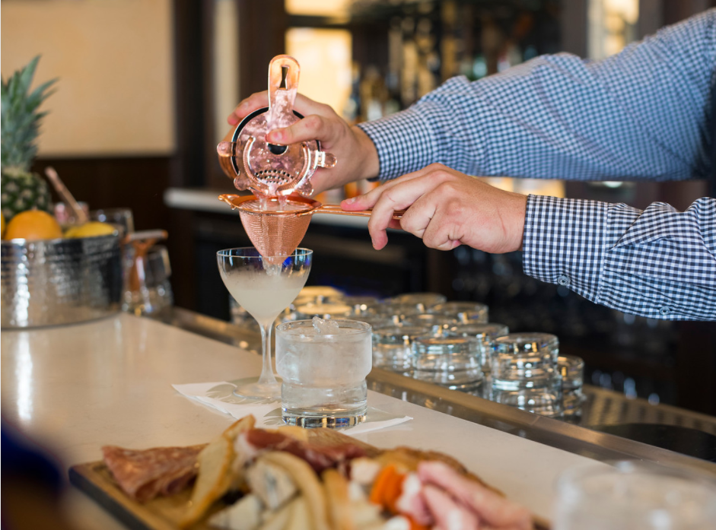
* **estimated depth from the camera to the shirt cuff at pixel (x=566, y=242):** 1.21 metres.
